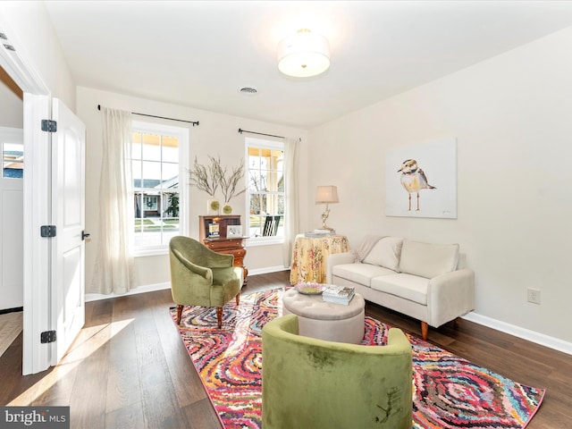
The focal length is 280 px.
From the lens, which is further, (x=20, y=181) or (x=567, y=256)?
(x=20, y=181)

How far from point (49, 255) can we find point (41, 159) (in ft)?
2.29

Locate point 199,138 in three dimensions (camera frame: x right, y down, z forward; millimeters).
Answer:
(-1325, -1161, 4297)

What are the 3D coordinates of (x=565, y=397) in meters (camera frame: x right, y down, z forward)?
(1.81, 1.18, 1.81)

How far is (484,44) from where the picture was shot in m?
2.57

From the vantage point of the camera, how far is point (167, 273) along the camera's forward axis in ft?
13.4

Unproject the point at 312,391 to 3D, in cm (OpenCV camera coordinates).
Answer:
(10, 69, 108)

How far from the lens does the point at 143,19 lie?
7.32ft

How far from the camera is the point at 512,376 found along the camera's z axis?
2.02 meters

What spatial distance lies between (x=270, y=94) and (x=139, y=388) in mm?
3383

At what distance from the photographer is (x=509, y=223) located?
271 cm

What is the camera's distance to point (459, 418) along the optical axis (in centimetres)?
162

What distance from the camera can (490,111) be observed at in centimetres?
284

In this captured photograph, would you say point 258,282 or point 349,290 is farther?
point 258,282

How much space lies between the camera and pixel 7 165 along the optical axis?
3.14m

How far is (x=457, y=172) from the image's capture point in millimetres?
3113

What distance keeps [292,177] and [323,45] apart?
2.97 meters

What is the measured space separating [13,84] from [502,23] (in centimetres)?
443

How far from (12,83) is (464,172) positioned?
15.2 ft

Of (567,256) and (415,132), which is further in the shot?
(415,132)

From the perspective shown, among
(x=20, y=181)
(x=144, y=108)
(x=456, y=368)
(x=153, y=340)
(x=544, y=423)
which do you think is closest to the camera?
(x=544, y=423)

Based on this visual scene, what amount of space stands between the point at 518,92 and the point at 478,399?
2659 millimetres

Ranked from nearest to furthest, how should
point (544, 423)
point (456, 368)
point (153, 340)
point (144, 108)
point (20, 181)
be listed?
point (544, 423), point (456, 368), point (153, 340), point (20, 181), point (144, 108)
